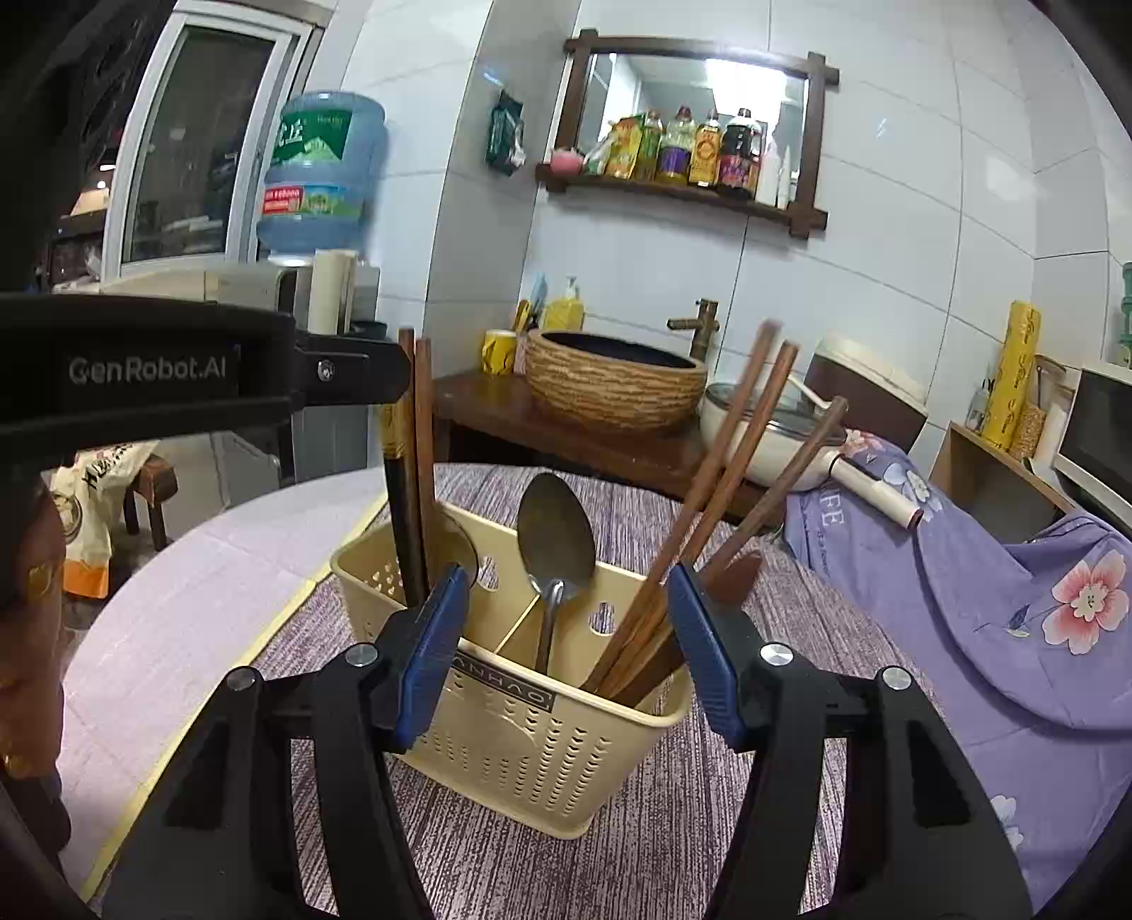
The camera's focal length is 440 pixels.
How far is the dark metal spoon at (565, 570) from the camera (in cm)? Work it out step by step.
Real size ≈ 2.8 cm
Edges: (529, 575), (594, 566)
Size in the image = sqrt((594 - 529)^2 + (575 - 566)^2) = 66 px
Depth = focal length * real size / size in the image = 440 * 2.8 / 66 = 18.7 cm
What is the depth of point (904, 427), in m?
0.707
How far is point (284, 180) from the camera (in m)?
0.636
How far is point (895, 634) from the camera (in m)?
0.456
